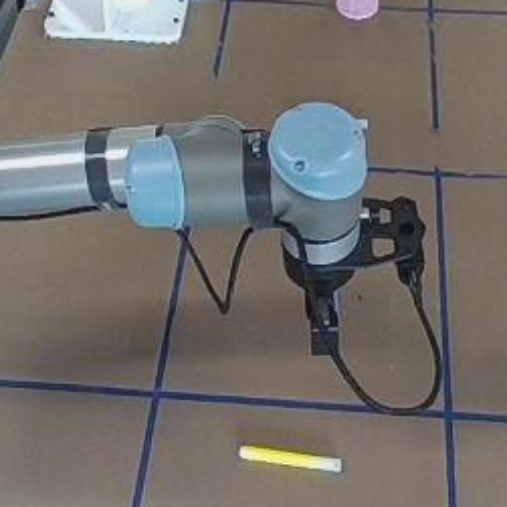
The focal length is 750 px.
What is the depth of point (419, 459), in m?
0.976
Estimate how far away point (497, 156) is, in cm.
126.2
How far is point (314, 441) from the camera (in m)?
0.990
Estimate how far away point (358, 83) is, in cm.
135.4
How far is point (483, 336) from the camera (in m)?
1.072
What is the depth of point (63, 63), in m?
1.390
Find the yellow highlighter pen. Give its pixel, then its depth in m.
(259, 455), 0.970 m
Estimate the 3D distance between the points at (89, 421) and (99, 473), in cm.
7.2
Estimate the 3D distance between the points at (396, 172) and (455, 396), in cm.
38.3
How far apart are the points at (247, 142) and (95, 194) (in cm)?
20.3
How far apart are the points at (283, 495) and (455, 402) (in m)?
0.260
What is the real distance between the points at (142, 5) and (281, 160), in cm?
98.1
